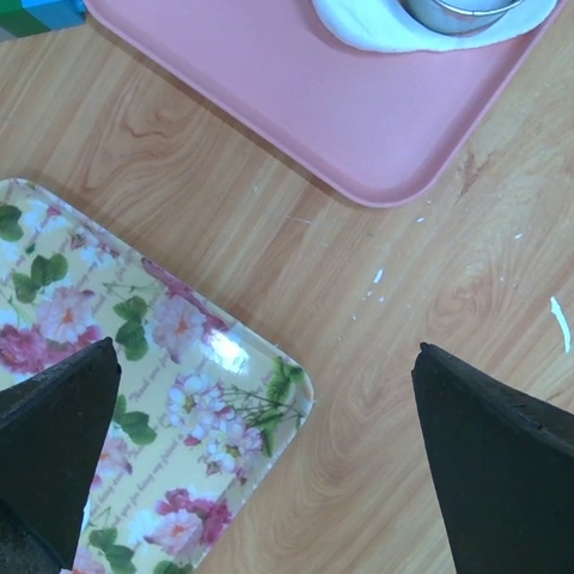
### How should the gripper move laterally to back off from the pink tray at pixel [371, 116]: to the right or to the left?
left

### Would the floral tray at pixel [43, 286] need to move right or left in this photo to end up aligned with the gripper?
right

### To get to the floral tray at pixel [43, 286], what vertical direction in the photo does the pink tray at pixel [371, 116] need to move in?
down

